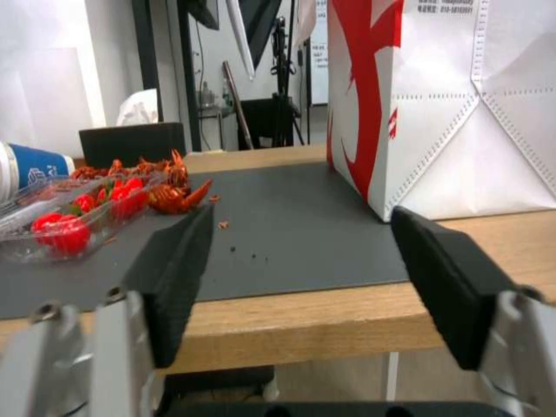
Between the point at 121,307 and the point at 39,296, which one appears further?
the point at 39,296

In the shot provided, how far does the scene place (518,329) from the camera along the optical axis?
7.3 cm

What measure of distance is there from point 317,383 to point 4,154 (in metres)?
1.10

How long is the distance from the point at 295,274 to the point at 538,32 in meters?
0.28

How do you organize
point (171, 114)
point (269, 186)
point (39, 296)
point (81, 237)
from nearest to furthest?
point (39, 296) → point (81, 237) → point (269, 186) → point (171, 114)

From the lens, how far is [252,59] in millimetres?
1297

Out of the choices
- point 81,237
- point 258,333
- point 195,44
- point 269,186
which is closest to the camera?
point 258,333

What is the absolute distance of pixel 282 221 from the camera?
1.074ft

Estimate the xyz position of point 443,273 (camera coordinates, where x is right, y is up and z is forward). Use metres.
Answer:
(0.055, -0.017, 0.094)

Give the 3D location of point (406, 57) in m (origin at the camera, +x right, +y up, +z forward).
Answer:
(0.117, 0.103, 0.256)

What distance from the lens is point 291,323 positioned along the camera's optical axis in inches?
7.14

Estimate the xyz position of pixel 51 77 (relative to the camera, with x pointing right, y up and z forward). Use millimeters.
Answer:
(-591, 254, 722)

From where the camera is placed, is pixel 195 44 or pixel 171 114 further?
pixel 195 44

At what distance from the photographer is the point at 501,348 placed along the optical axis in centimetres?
7.7

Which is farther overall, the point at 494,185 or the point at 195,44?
the point at 195,44

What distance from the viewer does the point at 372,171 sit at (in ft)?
1.02

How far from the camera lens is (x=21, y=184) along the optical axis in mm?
445

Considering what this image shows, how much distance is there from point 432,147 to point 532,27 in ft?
0.37

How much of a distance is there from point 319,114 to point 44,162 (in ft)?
8.08

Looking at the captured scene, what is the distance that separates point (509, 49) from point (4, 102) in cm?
110.4

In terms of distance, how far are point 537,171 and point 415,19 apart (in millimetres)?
174

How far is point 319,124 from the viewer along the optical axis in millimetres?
2754

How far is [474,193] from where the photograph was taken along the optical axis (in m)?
0.29
